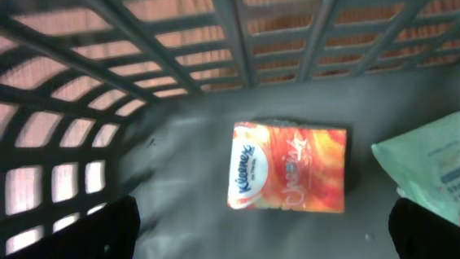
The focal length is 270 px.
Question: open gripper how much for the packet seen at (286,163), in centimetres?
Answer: 7.0 centimetres

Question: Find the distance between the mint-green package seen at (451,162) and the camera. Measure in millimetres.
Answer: 172 millimetres

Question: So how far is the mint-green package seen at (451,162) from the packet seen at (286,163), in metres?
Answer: 0.109 metres

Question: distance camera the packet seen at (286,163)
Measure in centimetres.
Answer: 16.4 centimetres

